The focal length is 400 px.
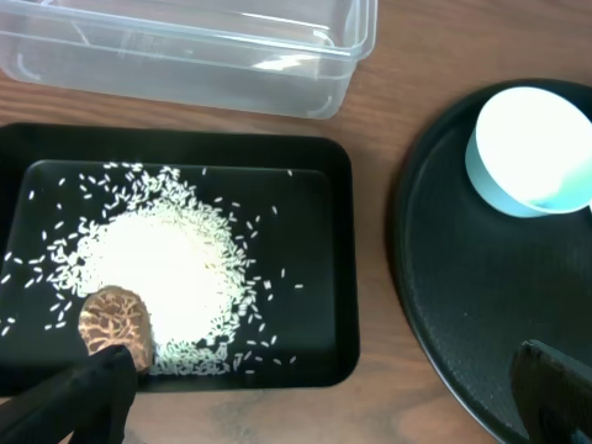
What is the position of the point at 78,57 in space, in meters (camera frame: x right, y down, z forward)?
(-0.165, -0.126, 0.316)

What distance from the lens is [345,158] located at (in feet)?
1.060

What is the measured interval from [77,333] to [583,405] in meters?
0.311

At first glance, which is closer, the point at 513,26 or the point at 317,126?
the point at 317,126

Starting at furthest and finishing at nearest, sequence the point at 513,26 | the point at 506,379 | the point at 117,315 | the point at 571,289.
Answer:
the point at 513,26 > the point at 571,289 > the point at 506,379 > the point at 117,315

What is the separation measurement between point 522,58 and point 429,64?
111 millimetres

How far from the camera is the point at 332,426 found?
0.943ft

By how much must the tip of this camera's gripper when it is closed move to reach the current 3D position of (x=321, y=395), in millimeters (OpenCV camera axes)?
(13, 94, 199)

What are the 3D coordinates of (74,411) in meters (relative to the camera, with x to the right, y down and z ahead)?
(-0.041, 0.035, 0.077)

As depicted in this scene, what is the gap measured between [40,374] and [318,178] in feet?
0.820

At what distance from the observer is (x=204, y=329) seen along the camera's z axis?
301 mm

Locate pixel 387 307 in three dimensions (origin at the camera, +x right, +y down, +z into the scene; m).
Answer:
(0.074, 0.069, 0.319)

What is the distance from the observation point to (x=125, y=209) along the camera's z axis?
0.327m

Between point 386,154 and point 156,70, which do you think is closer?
point 156,70

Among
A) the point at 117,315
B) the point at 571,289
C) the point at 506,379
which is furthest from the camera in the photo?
the point at 571,289

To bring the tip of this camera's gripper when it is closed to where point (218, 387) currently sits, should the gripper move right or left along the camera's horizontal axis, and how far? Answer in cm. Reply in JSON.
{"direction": "left", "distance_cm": 5.9}

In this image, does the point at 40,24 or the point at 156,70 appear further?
the point at 156,70

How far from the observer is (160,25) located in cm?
27.2

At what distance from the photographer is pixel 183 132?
32.5 centimetres

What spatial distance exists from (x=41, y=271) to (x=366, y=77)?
327 millimetres

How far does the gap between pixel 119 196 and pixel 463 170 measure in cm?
29.9

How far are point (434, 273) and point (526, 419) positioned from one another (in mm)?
250

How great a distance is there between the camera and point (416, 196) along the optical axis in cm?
34.9

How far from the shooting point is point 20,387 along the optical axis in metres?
0.279

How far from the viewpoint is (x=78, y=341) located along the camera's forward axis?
0.293m

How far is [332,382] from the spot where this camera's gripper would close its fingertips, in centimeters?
20.0

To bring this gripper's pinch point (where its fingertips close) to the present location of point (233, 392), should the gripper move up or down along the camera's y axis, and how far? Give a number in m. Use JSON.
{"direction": "down", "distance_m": 0.089}
